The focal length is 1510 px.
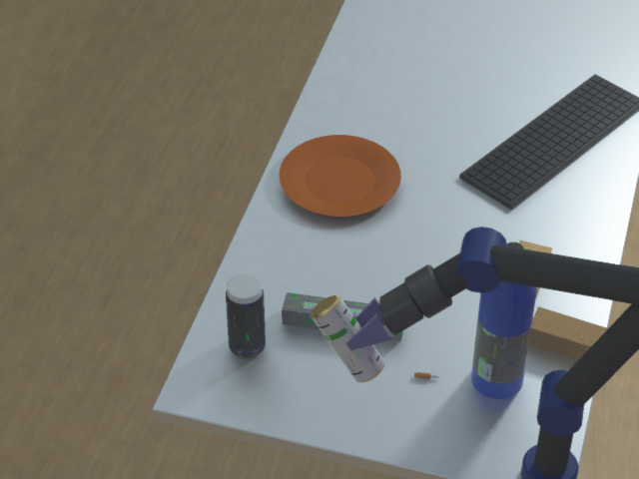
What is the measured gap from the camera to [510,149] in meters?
2.95

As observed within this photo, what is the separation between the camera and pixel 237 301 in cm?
248.0

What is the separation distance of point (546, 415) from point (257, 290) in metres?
0.53

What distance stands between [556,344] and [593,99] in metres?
0.69

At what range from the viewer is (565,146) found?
9.676 ft

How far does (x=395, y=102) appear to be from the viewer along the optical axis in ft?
10.08

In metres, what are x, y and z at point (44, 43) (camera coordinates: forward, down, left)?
(4.721, -0.615, 0.863)

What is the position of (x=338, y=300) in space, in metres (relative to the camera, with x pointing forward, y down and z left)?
(2.244, 0.092, -0.029)

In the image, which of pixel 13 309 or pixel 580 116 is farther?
pixel 13 309

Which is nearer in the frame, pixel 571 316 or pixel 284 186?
pixel 571 316

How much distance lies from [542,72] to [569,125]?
0.626 ft

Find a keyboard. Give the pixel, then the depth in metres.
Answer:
(551, 142), 2.958 metres

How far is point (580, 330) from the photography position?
2568mm

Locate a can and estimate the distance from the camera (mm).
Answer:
(340, 333), 2244 mm

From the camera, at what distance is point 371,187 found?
9.456 feet

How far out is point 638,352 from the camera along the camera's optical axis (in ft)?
12.49

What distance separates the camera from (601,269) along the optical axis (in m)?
2.10

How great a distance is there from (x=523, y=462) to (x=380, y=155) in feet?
2.57

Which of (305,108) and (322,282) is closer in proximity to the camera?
(322,282)
